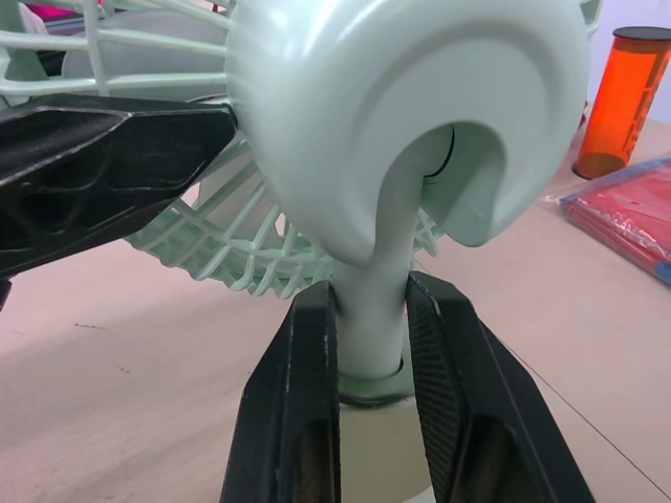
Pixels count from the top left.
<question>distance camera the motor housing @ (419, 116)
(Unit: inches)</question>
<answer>2.2</answer>
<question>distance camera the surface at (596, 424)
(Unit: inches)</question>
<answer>7.6</answer>
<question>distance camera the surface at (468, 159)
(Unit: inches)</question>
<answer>2.6</answer>
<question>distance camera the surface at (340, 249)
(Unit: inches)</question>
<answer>2.5</answer>
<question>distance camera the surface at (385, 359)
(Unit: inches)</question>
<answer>4.0</answer>
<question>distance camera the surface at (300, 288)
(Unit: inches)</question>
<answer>4.4</answer>
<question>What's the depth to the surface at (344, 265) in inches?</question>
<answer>3.4</answer>
